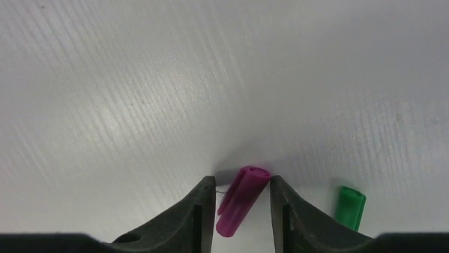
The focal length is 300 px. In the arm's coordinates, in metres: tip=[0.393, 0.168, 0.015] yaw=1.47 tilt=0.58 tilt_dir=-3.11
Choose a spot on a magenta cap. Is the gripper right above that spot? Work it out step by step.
Magenta cap: pixel (252, 179)
Going straight down, the gripper lands at: (242, 182)
Error right in the image ≈ 0.006 m
Error up in the image ≈ 0.005 m
Image right, in the arm's axes = (cos(yaw), sin(yaw)) = (cos(1.47), sin(1.47)) = (0.101, 0.995)
Image up, in the arm's axes = (-sin(yaw), cos(yaw)) = (-0.995, 0.101)
Move = error right × image right + error up × image up = 0.006 × (0.101, 0.995) + 0.005 × (-0.995, 0.101) = (-0.004, 0.006) m
Target = tip + move = (0.393, 0.168) + (-0.004, 0.006) = (0.389, 0.174) m
Distance to move = √((-0.004)² + 0.006²) = 0.007 m
Lined up (within 0.02 m)? 0.007 < 0.02, so yes
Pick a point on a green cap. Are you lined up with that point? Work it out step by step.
Green cap: pixel (350, 203)
Going straight down, the gripper lands at: (242, 182)
Error right in the image ≈ 0.054 m
Error up in the image ≈ -0.008 m
Image right, in the arm's axes = (cos(yaw), sin(yaw)) = (cos(1.47), sin(1.47)) = (0.101, 0.995)
Image up, in the arm's axes = (-sin(yaw), cos(yaw)) = (-0.995, 0.101)
Move = error right × image right + error up × image up = 0.054 × (0.101, 0.995) + (-0.008) × (-0.995, 0.101) = (0.013, 0.053) m
Target = tip + move = (0.393, 0.168) + (0.013, 0.053) = (0.406, 0.221) m
Distance to move = √(0.013² + 0.053²) = 0.055 m
Lined up (within 0.02 m)? 0.055 ≥ 0.02, so no
